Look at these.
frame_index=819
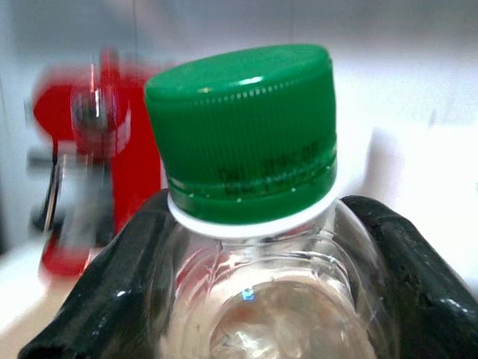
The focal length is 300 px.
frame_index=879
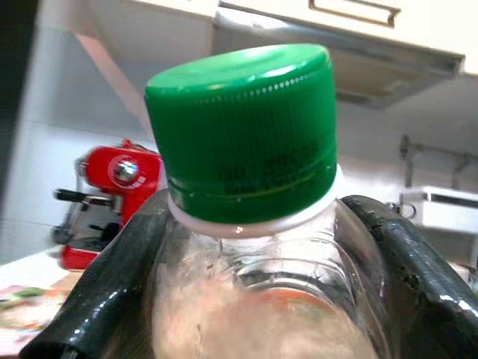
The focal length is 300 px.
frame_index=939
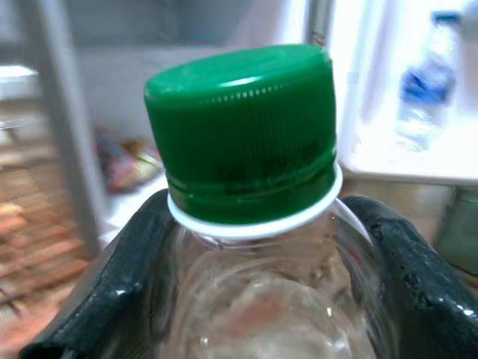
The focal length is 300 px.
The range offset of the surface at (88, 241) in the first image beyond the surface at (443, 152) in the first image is 133 millimetres.
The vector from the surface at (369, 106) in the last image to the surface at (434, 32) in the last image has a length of 116 millimetres.
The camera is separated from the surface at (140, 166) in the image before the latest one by 673 millimetres.
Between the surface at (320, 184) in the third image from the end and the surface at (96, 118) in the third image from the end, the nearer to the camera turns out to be the surface at (320, 184) in the third image from the end.
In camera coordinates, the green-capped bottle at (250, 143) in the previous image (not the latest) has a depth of 66 millimetres.
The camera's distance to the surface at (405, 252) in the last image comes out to 64 millimetres.
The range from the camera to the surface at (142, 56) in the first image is 558 millimetres.
